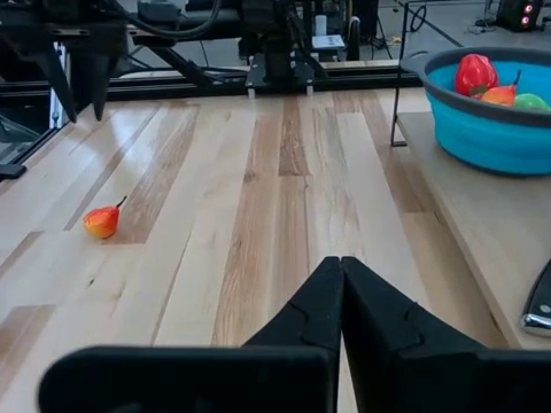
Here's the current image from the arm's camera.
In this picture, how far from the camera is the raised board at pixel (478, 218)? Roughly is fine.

30 centimetres from the camera.

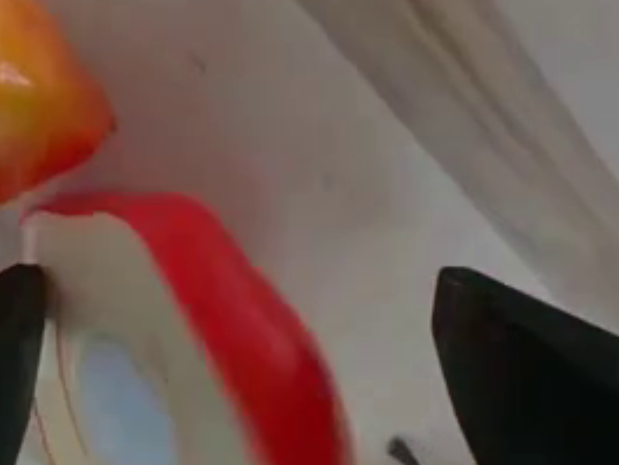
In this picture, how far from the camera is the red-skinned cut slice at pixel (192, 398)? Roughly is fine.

9 centimetres from the camera.

